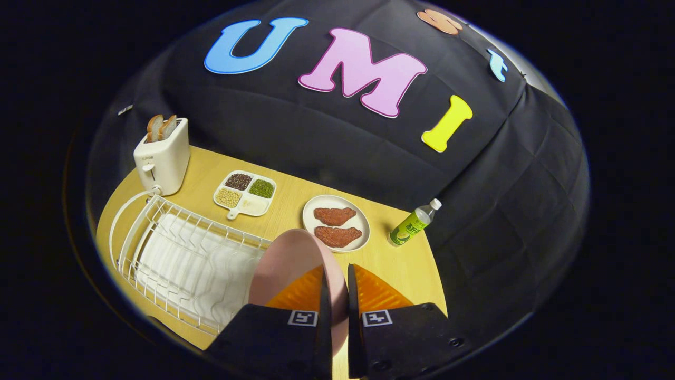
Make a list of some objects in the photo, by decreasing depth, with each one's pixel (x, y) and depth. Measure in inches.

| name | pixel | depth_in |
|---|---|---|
| white plate | [359, 221] | 19.5 |
| yellow letter I | [459, 111] | 19.1 |
| brown meat piece | [329, 217] | 17.8 |
| green bottle | [422, 216] | 16.7 |
| brown meat piece | [332, 237] | 15.9 |
| white divided tray | [249, 203] | 14.8 |

